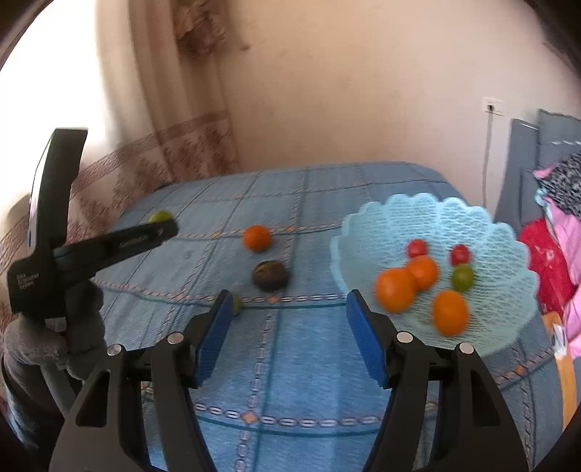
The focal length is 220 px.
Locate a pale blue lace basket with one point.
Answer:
(418, 207)

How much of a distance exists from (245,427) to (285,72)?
1.239 meters

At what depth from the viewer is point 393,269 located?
0.188 m

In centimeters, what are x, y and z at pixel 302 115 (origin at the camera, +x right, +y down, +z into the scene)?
(7.1, -62.9, 101.9)

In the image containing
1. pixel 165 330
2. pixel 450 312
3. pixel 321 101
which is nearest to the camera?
pixel 450 312

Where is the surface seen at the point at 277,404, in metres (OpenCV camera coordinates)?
(-0.009, 0.136, 0.146)

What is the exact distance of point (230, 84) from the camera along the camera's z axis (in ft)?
3.132

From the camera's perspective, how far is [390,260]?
241 mm

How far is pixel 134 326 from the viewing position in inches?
8.80

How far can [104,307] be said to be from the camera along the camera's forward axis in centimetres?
24.7

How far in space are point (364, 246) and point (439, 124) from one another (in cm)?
113.5

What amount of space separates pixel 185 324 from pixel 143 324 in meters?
0.067

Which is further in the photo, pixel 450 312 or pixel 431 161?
pixel 431 161

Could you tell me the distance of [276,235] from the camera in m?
0.331

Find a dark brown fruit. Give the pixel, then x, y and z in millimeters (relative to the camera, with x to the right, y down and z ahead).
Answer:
[271,275], at (-19, 40, 243)

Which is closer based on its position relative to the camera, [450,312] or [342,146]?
[450,312]

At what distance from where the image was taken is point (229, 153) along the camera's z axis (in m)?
1.158

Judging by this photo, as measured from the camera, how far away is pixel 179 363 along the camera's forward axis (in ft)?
0.205

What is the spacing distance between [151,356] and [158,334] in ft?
0.652

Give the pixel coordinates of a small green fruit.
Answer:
[237, 306]
